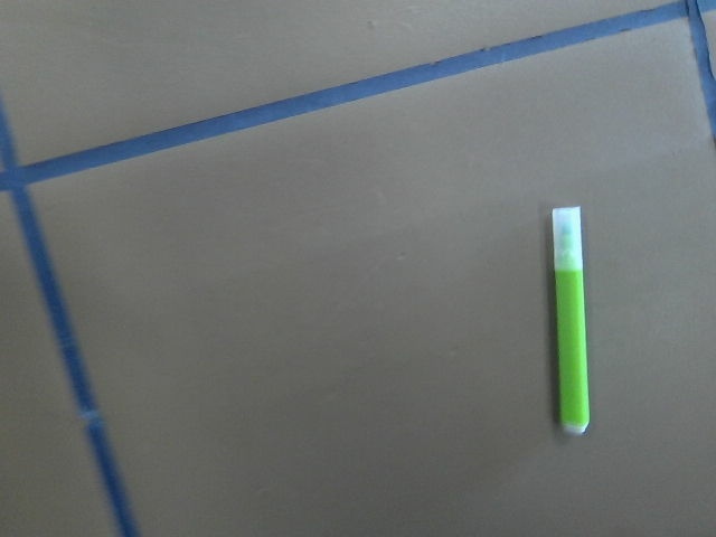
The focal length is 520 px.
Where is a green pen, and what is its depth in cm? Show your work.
Position in the image: (567, 217)
Edges: (567, 208), (575, 434)
Apparent size = √((575 − 567)² + (434 − 208)²) = 226 px
Actual size ≈ 13.3 cm
Distance = focal length × actual size / apparent size = 520 × 13.3 / 226 = 30.6 cm
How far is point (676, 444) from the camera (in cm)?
31.9
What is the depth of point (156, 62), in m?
0.26
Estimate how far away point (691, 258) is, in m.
0.30
